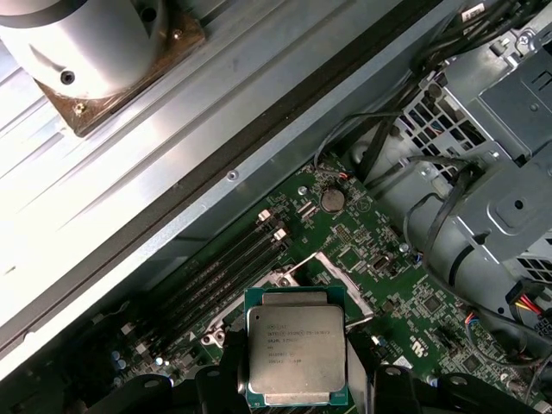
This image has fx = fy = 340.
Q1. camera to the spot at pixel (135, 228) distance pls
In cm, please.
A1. Maybe 15.3 centimetres.

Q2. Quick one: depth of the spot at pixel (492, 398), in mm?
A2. That's 91 millimetres.

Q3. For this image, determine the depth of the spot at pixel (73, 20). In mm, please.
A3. Roughly 242 millimetres from the viewpoint.

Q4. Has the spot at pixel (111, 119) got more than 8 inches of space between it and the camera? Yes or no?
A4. yes

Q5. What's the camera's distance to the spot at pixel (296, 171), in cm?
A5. Around 30.3 centimetres.

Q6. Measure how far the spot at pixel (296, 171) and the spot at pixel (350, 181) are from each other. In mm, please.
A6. Roughly 49 millimetres in a straight line.

